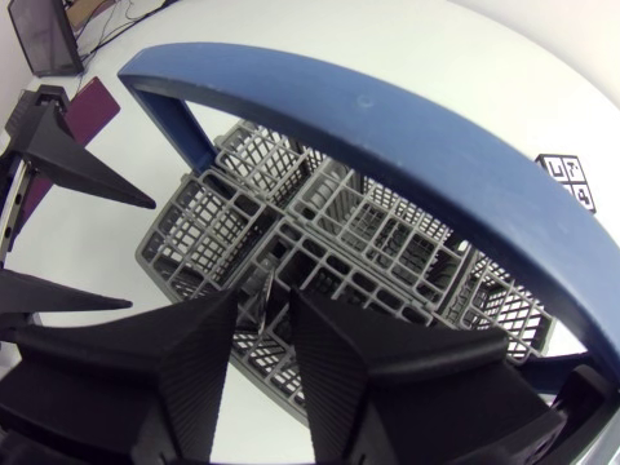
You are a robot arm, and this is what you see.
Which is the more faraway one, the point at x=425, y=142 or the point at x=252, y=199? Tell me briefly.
It would be the point at x=252, y=199.
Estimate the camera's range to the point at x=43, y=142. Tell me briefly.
9.3cm, roughly.
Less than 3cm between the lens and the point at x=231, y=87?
no
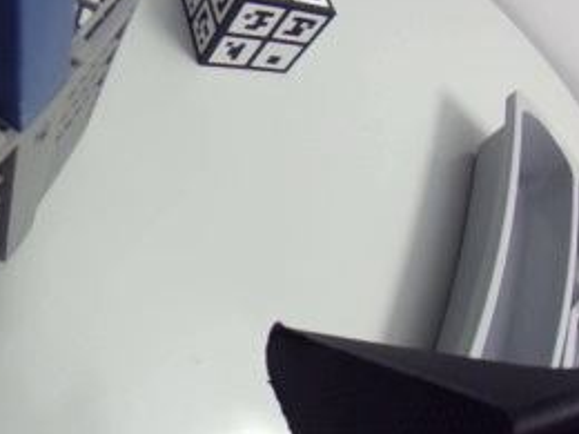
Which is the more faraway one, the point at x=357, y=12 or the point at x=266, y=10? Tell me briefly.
It would be the point at x=357, y=12.
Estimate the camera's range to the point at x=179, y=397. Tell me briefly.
20.9cm, roughly.
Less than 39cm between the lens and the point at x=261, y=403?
yes
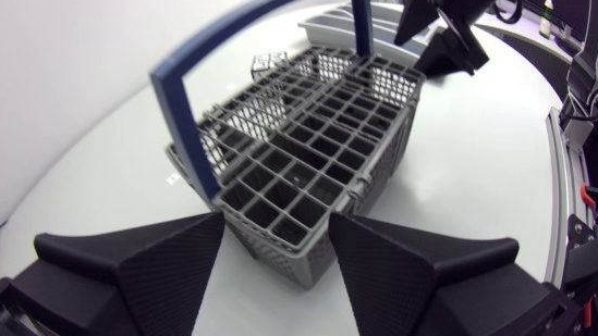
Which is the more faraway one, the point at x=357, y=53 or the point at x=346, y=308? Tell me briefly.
It would be the point at x=357, y=53.
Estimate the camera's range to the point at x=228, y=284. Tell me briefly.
22.4cm, roughly.
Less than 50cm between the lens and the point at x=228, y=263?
yes
